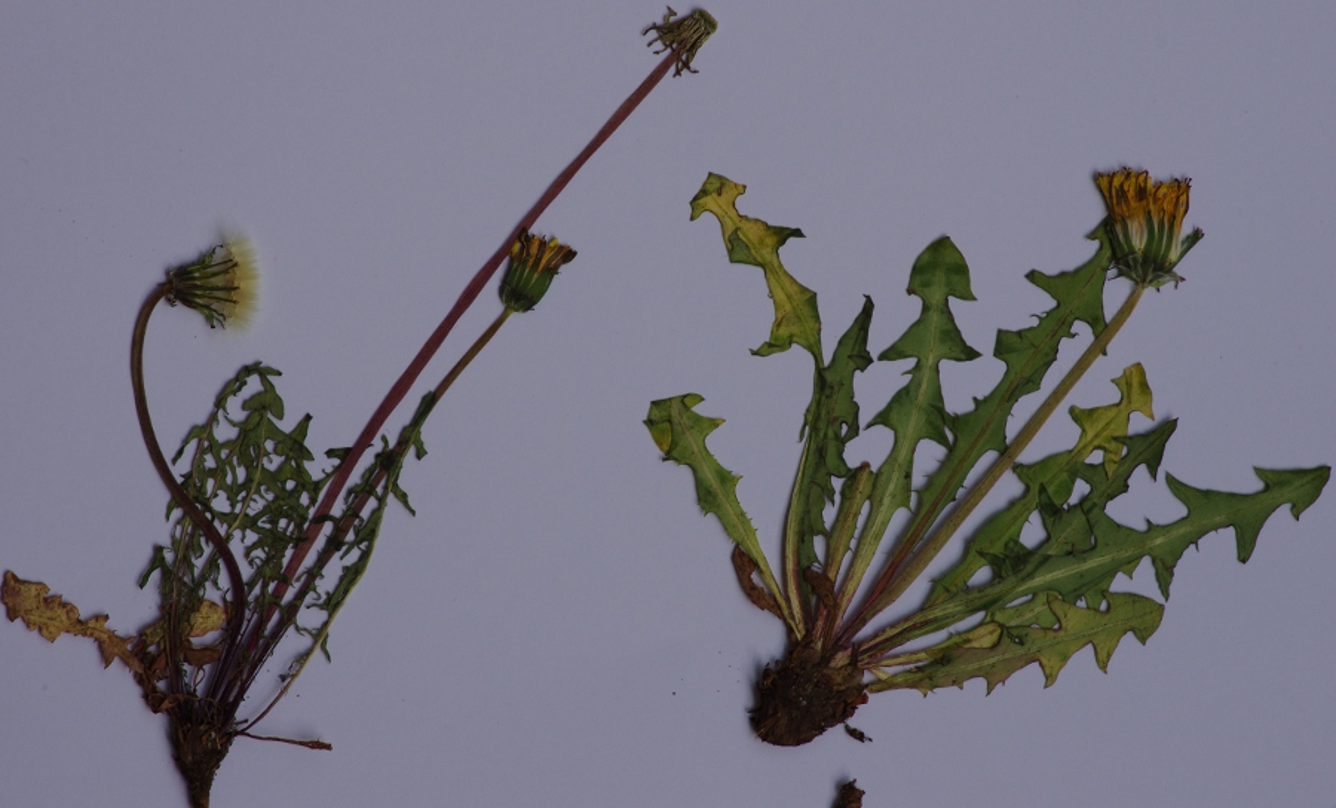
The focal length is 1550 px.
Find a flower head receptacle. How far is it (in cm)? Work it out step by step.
Pixel: (1146, 225)
Endpoints: (1131, 170), (1163, 284)
Size in the image = sqrt((1163 - 1131)**2 + (284 - 170)**2) = 118 px
Physical size ~ 2.1 cm
Distance = focal length * physical size / size in the image = 1550 * 2.1 / 118 = 27.6 cm
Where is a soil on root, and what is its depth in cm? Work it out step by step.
Pixel: (805, 697)
Endpoints: (751, 722), (861, 672)
Size in the image = sqrt((861 - 751)**2 + (722 - 672)**2) = 121 px
Physical size ~ 2.2 cm
Distance = focal length * physical size / size in the image = 1550 * 2.2 / 121 = 28.2 cm
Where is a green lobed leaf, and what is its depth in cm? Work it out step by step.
Pixel: (916, 391)
Endpoints: (845, 602), (952, 242)
Size in the image = sqrt((952 - 845)**2 + (602 - 242)**2) = 376 px
Physical size ~ 6.7 cm
Distance = focal length * physical size / size in the image = 1550 * 6.7 / 376 = 27.6 cm
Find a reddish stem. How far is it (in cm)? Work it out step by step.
Pixel: (443, 330)
Endpoints: (251, 642), (670, 49)
Size in the image = sqrt((670 - 251)**2 + (642 - 49)**2) = 726 px
Physical size ~ 12.2 cm
Distance = focal length * physical size / size in the image = 1550 * 12.2 / 726 = 26.0 cm
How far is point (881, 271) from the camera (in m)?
0.284
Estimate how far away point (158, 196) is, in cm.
25.3
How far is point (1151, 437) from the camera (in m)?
0.285
